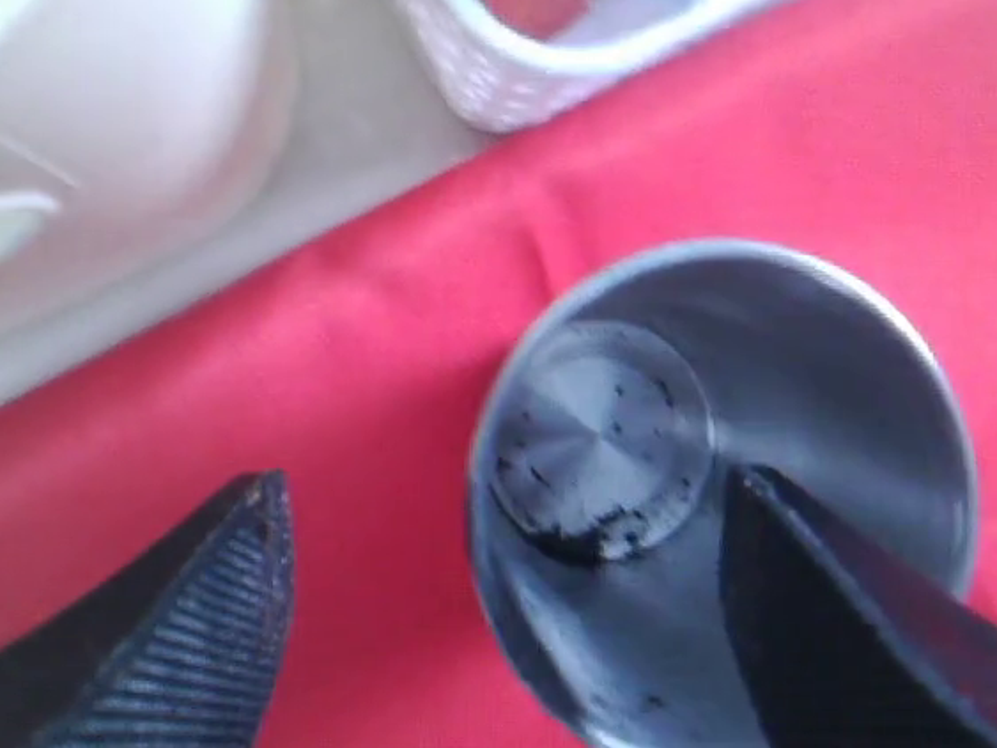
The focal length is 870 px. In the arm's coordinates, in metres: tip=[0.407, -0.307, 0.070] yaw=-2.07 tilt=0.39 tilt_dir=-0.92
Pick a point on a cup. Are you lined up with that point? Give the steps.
Cup: pixel (709, 357)
Spot straight below the gripper: (449, 439)
Error right in the picture ~ 0.053 m
Error up in the picture ~ 0.020 m
Picture right, in the arm's axes = (cos(yaw), sin(yaw)) = (cos(-2.07), sin(-2.07)) = (-0.479, -0.878)
Picture up, in the arm's axes = (-sin(yaw), cos(yaw)) = (0.878, -0.479)
Move = error right * picture right + error up * picture up = 0.053 * (-0.479, -0.878) + 0.020 * (0.878, -0.479) = (-0.008, -0.056) m
New position = tip + move = (0.407, -0.307) + (-0.008, -0.056) = (0.399, -0.363) m
Length of the move = sqrt((-0.008)**2 + (-0.056)**2) = 0.057 m
Lined up (within 0.02 m)? 0.057 >= 0.02, so no
